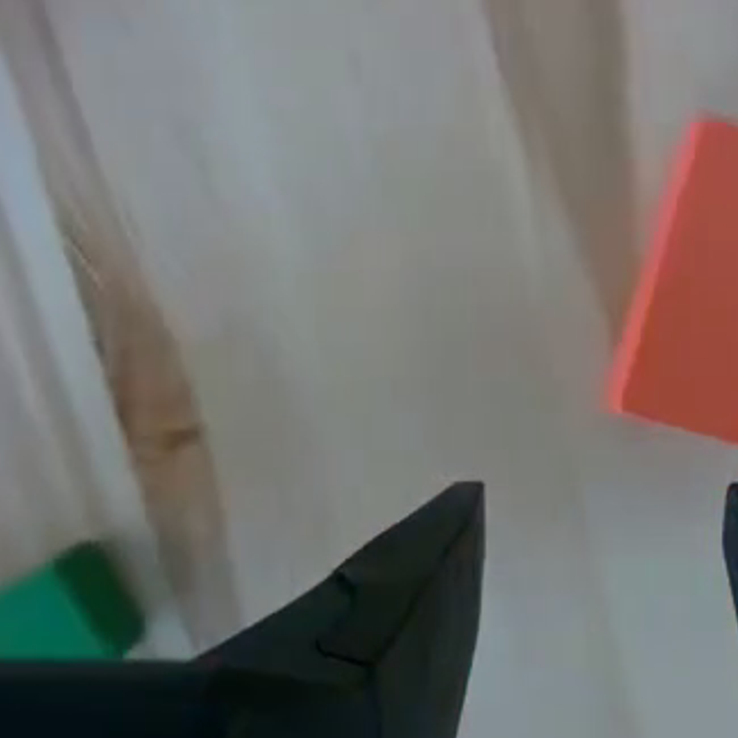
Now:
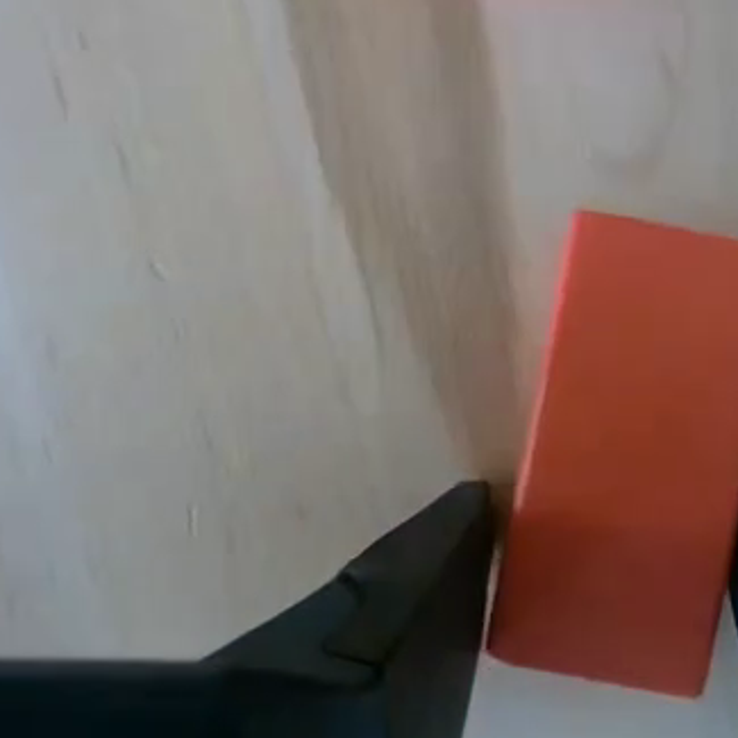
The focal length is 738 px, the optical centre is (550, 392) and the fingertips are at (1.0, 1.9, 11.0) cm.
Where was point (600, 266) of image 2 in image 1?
[708, 166]
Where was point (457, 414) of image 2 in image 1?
[590, 267]
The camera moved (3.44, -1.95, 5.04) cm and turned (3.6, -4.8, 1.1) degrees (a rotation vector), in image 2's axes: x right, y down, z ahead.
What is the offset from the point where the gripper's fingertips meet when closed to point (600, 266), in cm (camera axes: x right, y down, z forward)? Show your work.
Match in image 1: (708, 166)
Lens distortion: small
Corrected for the turn = (708, 166) rotated by (-3.6, 4.8, -1.1) degrees = (767, 208)
Shift in x = 767 - 600 = 167 px
Pixels from centre = 767 - 550 = 217 px
Depth = (focal length × move right - pixels from centre × move ahead) / shift = (738 × 3.44 - 217 × 5.04) / 167 = (2538.72 - 1093.68) / 167 = 1445.04 / 167 = 8.7 cm
Right of the camera = (x - centre x) × depth / focal length = (600 - 550) × 8.7 / 738 = 0.6 cm
Down from the camera = (y - centre y) × depth / focal length = (266 - 392) × 8.7 / 738 = -1.5 cm
From the fingertips = (right, down, depth) - fingertips = (0.6, -1.5, 8.7) - (1.0, 1.9, 11.0) = (-0.4, -3.4, -2.3) cm
Is that point where the fingertips would close? no
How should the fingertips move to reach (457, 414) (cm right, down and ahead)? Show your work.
Match in image 1: (590, 267)
Lens distortion: small
Corrected for the turn = (590, 267) rotated by (-3.6, 4.8, -1.1) degrees = (650, 312)
Shift in x = 650 - 457 = 193 px
Pixels from centre = 650 - 550 = 100 px
Depth = (focal length × move right - pixels from centre × move ahead) / shift = (738 × 3.44 - 100 × 5.04) / 193 = (2538.72 - 504) / 193 = 2034.72 / 193 = 10.5 cm
Right of the camera = (x - centre x) × depth / focal length = (457 - 550) × 10.5 / 738 = -1.3 cm
Down from the camera = (y - centre y) × depth / focal length = (414 - 392) × 10.5 / 738 = 0.3 cm
From the fingertips = (right, down, depth) - fingertips = (-1.3, 0.3, 10.5) - (1.0, 1.9, 11.0) = (-2.3, -1.6, -0.5) cm
Is that point where the fingertips would close? maybe
